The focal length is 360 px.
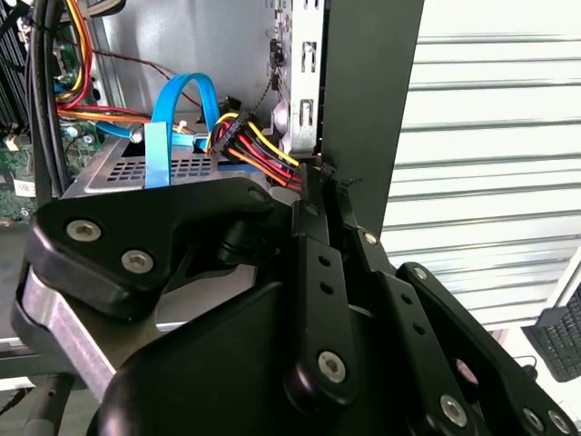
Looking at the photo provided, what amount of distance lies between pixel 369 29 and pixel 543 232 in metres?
0.439

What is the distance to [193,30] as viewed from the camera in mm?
276

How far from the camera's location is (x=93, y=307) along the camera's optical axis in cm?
6.8

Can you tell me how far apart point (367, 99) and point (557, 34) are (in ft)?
0.936

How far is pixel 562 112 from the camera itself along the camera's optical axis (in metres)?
0.358

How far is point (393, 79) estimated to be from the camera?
145 mm

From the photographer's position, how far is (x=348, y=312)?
0.079 metres

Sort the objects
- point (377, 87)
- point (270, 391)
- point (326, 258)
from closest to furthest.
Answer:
point (270, 391)
point (326, 258)
point (377, 87)

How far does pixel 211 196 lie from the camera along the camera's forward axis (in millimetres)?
103

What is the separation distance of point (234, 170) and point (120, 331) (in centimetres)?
15.3

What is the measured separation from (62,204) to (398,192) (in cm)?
35.6

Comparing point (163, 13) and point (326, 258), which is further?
point (163, 13)

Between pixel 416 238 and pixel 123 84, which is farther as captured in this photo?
pixel 416 238

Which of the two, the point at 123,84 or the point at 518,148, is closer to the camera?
the point at 123,84

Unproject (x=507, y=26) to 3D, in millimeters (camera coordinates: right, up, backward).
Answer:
(186, 162, -304)

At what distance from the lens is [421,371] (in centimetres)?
7.1

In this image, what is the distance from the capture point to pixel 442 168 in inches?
14.87

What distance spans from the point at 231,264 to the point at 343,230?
0.044 m

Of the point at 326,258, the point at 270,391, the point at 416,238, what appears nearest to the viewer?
the point at 270,391

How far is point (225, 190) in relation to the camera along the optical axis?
0.110 metres

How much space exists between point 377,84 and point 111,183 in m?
0.147

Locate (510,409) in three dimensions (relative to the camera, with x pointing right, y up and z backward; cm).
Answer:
(4.8, -4.2, -7.7)

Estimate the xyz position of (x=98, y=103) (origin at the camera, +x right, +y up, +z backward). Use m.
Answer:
(-0.155, 0.092, -0.289)
